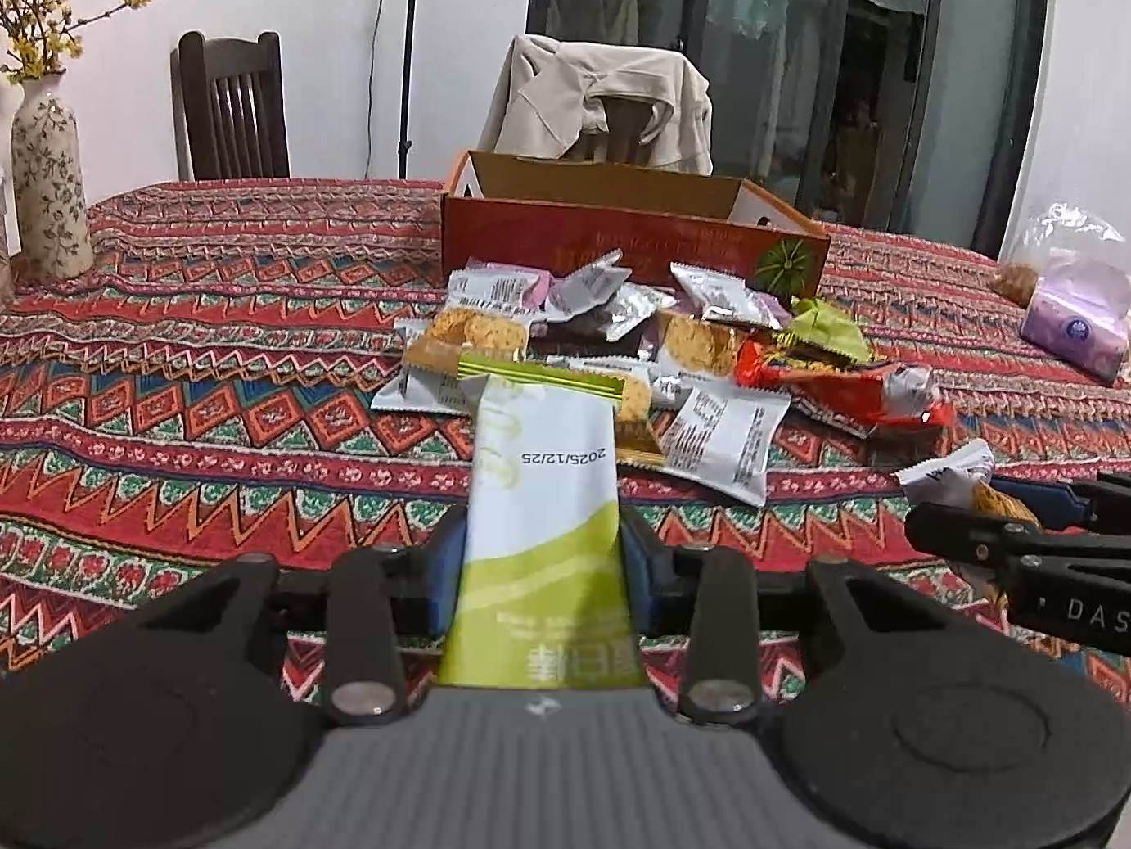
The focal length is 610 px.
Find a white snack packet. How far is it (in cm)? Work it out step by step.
Pixel: (715, 443)
Edge pixels: (674, 418), (767, 449)
Apparent size = sqrt((767 - 674)^2 + (449 - 418)^2) = 98 px
Real size ≈ 5.0 cm
Depth = focal length * real size / apparent size = 610 * 5.0 / 98 = 31.1 cm
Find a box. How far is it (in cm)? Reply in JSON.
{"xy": [511, 209], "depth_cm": 45.5}
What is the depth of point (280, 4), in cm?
106.1
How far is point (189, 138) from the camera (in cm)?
80.1
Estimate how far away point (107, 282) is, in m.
0.413
